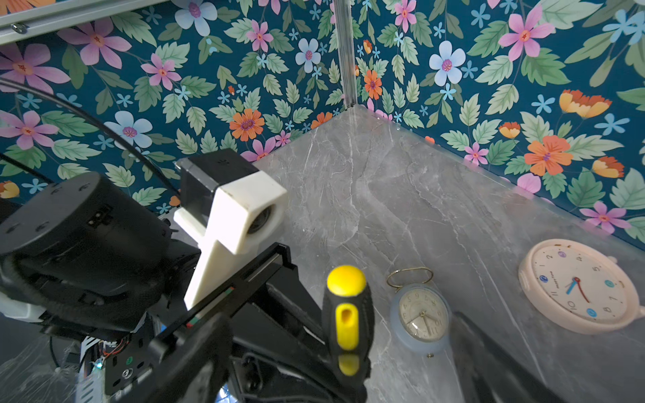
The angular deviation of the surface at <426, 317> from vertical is 86 deg.
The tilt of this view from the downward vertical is 42 deg.
